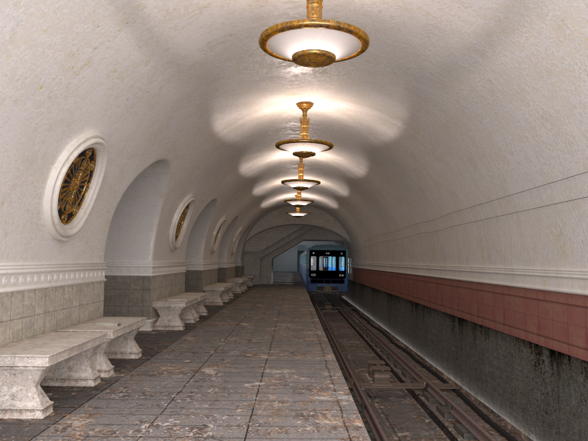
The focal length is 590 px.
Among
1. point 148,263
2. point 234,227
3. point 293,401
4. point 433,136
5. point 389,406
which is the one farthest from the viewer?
point 234,227

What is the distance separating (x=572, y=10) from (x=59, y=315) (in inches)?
228

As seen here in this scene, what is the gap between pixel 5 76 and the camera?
4.45 m

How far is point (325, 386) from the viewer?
610cm

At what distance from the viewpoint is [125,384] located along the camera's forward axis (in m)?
6.09

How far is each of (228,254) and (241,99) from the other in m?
14.3

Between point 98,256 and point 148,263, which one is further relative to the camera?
point 148,263

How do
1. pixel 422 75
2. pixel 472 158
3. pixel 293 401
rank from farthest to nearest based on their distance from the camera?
pixel 472 158 > pixel 422 75 > pixel 293 401

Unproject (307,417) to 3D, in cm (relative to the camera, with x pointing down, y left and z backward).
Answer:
(162, -11, -490)

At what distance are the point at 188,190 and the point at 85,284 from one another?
16.2ft

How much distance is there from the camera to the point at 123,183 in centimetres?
810

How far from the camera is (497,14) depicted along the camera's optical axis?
5294 mm

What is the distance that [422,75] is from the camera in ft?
24.6

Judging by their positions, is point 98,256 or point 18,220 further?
point 98,256

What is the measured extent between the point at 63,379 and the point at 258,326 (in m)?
5.79

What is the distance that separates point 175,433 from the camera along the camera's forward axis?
4.40 metres

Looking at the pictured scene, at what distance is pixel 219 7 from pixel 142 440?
4104mm

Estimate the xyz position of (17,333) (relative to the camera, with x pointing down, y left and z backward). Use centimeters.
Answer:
(104, 257, -554)

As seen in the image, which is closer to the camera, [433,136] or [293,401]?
[293,401]

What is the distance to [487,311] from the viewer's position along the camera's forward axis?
9.20m

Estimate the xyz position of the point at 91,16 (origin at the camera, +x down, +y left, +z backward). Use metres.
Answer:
(-1.67, 1.65, -4.84)

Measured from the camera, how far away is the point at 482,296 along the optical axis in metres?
9.44

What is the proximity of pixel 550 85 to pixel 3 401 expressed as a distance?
18.2ft
